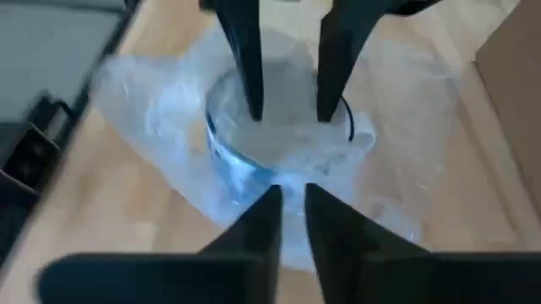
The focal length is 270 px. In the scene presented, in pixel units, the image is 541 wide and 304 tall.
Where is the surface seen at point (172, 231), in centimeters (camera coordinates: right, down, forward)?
(-7.3, 6.0, 20.7)

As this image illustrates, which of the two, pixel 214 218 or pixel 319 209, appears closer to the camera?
pixel 319 209

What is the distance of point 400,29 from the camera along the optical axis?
377 mm

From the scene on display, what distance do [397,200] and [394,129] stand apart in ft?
0.248

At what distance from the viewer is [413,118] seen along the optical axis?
27.3cm

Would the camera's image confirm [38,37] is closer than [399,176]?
No

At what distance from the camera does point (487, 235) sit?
210mm

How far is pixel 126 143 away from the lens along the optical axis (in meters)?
0.250

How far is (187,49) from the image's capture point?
0.334 metres

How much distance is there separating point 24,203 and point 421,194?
1.029ft

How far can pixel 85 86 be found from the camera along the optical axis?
296mm

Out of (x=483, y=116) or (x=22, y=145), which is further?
(x=483, y=116)

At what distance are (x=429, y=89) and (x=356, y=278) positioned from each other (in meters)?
0.302

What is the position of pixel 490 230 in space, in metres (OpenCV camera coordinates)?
(0.174, 0.060, 0.213)

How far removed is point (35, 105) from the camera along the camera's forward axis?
0.225 m

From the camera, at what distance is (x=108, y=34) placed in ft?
1.147

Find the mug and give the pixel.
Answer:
(279, 138)

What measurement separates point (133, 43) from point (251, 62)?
0.276m
